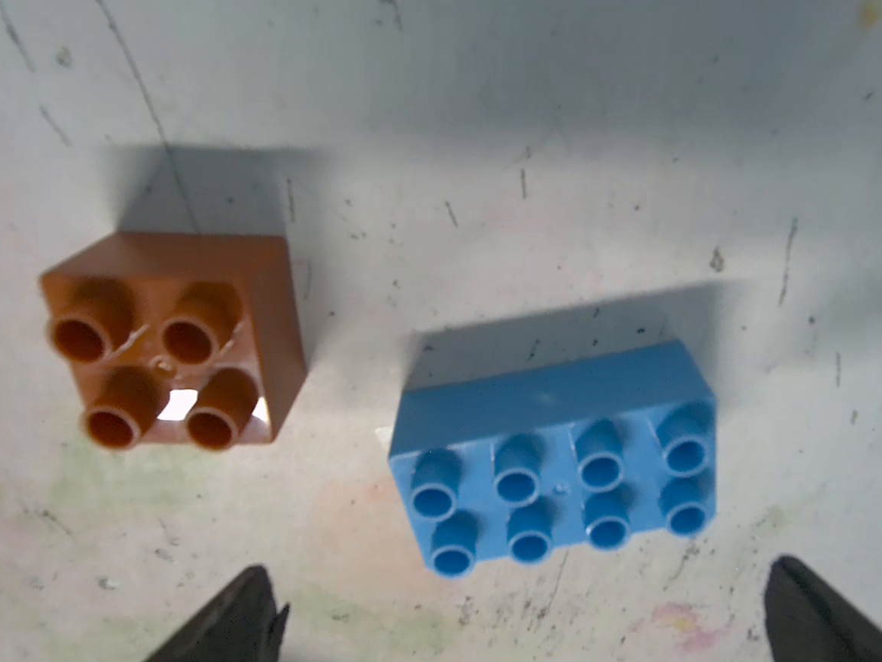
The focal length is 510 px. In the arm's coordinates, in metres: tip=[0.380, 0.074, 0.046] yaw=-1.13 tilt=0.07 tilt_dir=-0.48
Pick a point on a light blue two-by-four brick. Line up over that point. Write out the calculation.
Light blue two-by-four brick: pixel (553, 457)
Going straight down, the gripper lands at: (509, 527)
Offset right in the picture ≈ 0.009 m
Offset up in the picture ≈ 0.015 m
Picture right, in the arm's axes = (cos(yaw), sin(yaw)) = (cos(-1.13), sin(-1.13)) = (0.427, -0.904)
Picture up, in the arm's axes = (-sin(yaw), cos(yaw)) = (0.904, 0.427)
Move = offset right × picture right + offset up × picture up = 0.009 × (0.427, -0.904) + 0.015 × (0.904, 0.427) = (0.017, -0.002) m
New position = tip + move = (0.380, 0.074) + (0.017, -0.002) = (0.397, 0.072) m
Length of the move = √(0.017² + (-0.002)²) = 0.017 m
Lined up before the move (within 0.02 m)? 0.017 < 0.02, so yes
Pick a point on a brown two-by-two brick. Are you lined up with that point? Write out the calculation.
Brown two-by-two brick: pixel (167, 339)
Going straight down, the gripper lands at: (509, 527)
Offset right in the picture ≈ -0.056 m
Offset up in the picture ≈ 0.044 m
Picture right, in the arm's axes = (cos(yaw), sin(yaw)) = (cos(-1.13), sin(-1.13)) = (0.427, -0.904)
Picture up, in the arm's axes = (-sin(yaw), cos(yaw)) = (0.904, 0.427)
Move = offset right × picture right + offset up × picture up = -0.056 × (0.427, -0.904) + 0.044 × (0.904, 0.427) = (0.016, 0.069) m
New position = tip + move = (0.380, 0.074) + (0.016, 0.069) = (0.396, 0.143) m
Length of the move = √(0.016² + 0.069²) = 0.071 m
Lined up (within 0.02 m)? 0.071 ≥ 0.02, so no
